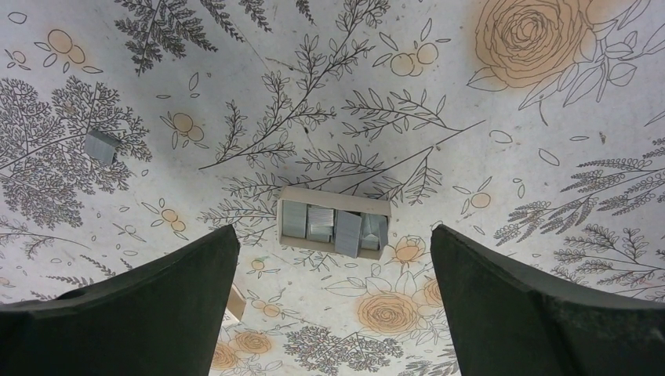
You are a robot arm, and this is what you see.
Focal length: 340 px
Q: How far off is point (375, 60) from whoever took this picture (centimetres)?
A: approximately 13.9 cm
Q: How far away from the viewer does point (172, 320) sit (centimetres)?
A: approximately 9.1 cm
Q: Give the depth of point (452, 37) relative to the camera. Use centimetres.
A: approximately 13.1 cm
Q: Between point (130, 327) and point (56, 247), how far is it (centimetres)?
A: approximately 20.3 cm
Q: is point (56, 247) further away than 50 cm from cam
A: no
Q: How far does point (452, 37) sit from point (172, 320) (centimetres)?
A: approximately 13.6 cm
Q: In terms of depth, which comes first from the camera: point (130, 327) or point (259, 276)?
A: point (130, 327)
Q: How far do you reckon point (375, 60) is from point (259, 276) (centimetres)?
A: approximately 14.6 cm
